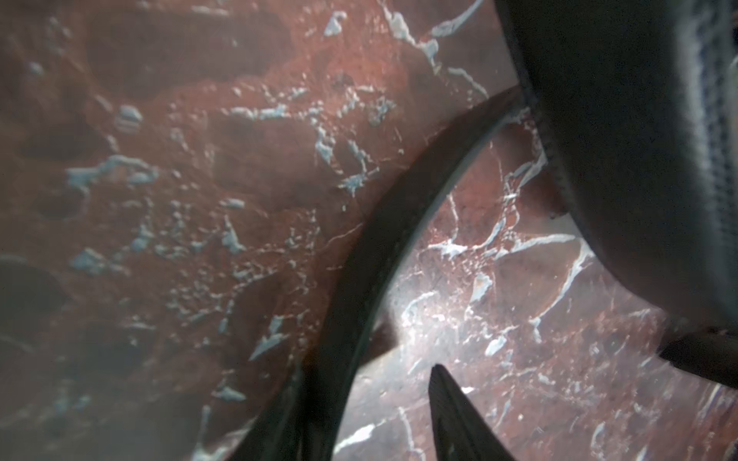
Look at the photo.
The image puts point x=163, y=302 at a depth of 80 mm.
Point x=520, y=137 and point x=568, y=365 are 126 mm apart.
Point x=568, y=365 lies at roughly 149 mm from the camera.
